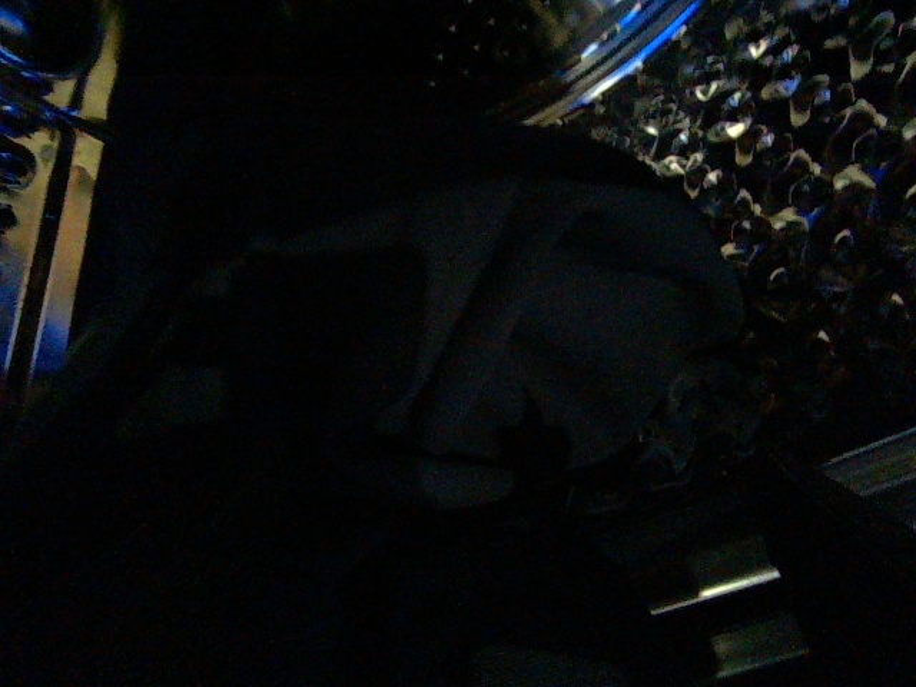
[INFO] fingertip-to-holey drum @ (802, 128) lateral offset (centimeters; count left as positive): -17
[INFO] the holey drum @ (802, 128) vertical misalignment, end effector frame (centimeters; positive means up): 2
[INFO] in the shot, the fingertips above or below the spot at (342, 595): above
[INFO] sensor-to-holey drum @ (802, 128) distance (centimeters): 29
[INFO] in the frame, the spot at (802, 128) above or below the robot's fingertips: above
